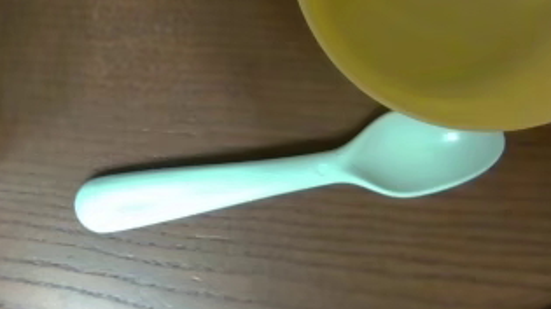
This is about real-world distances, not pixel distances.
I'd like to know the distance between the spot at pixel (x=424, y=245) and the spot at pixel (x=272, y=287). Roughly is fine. 61 millimeters
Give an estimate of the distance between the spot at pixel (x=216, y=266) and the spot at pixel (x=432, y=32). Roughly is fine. 121 millimeters
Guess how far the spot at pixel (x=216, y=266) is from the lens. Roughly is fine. 225 millimeters
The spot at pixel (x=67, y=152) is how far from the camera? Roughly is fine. 219 millimeters
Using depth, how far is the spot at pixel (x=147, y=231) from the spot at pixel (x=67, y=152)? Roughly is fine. 45 millimeters
